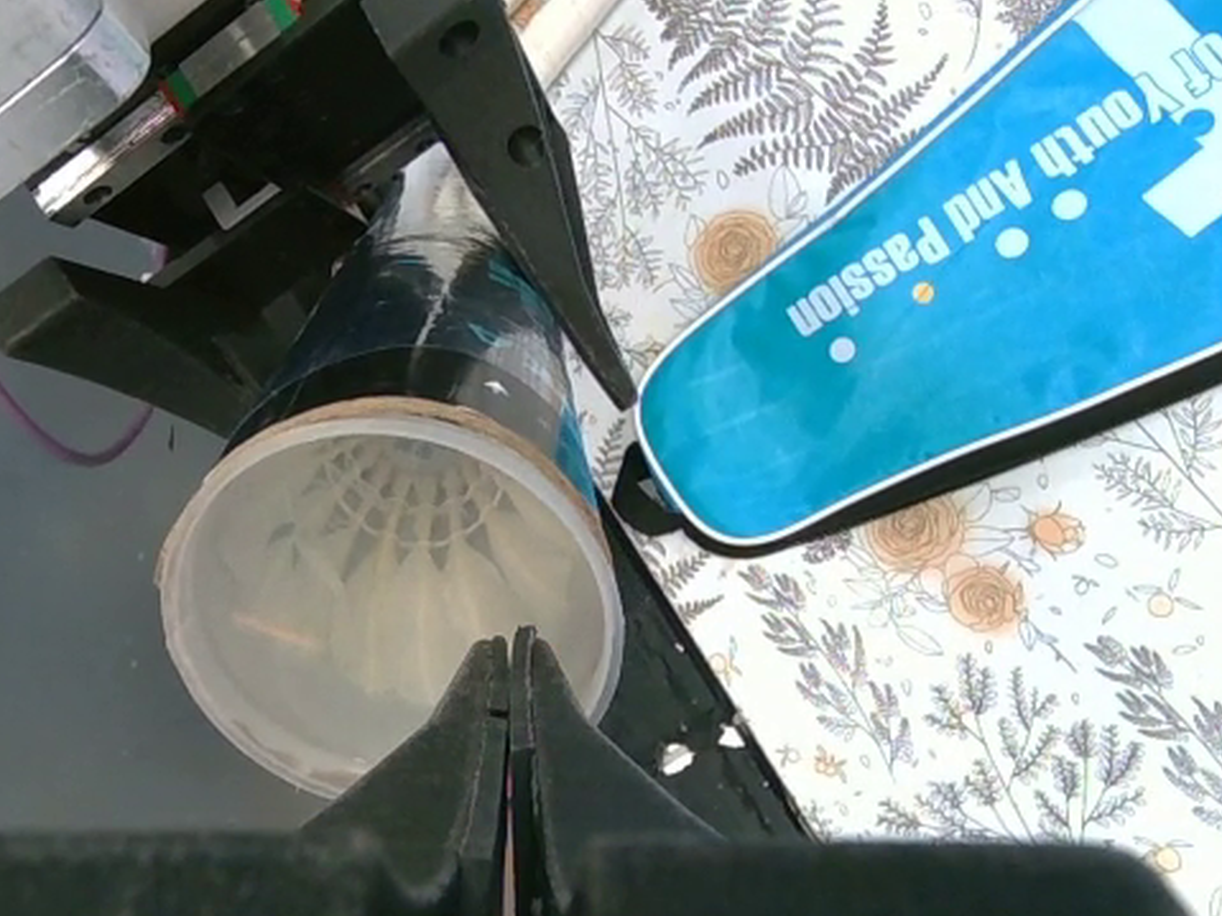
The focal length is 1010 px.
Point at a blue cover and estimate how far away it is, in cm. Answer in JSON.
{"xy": [1113, 215], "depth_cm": 38.8}
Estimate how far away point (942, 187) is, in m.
0.41
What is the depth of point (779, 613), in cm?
44.9
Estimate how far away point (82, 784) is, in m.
0.61
